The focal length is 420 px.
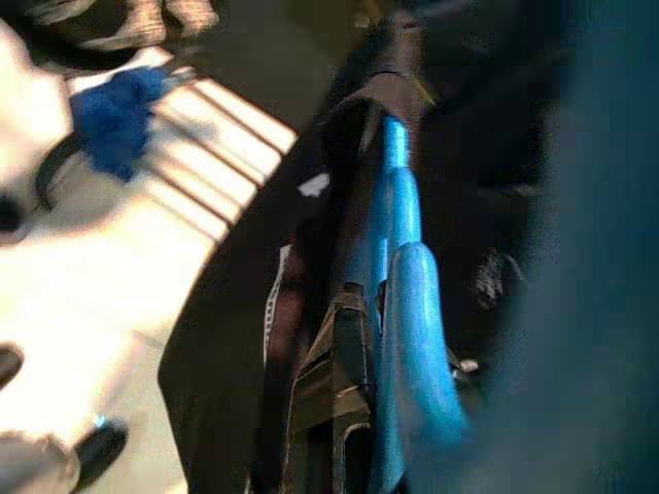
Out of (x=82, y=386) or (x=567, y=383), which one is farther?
(x=82, y=386)

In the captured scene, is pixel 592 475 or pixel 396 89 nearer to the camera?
pixel 592 475

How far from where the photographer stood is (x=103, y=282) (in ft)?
2.572

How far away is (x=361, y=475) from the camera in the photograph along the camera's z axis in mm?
60

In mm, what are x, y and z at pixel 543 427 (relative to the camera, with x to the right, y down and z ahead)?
(51, 45, 99)

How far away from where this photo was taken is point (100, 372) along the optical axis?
2.374 feet

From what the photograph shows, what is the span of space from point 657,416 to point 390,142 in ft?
0.320

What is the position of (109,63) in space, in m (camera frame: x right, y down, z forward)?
(-0.241, -0.193, 0.452)

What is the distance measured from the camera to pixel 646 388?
78 millimetres

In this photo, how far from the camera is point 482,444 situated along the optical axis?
0.292ft

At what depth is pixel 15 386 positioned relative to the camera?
67.7 cm

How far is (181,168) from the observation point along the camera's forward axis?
3.029 ft

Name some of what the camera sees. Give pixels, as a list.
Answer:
- blue hanger (402, 279)

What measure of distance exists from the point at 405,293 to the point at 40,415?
82.1 centimetres

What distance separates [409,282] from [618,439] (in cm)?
4.2

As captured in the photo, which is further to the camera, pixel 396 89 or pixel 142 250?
pixel 142 250

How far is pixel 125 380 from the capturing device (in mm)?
732

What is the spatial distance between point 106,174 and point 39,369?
1.300 feet
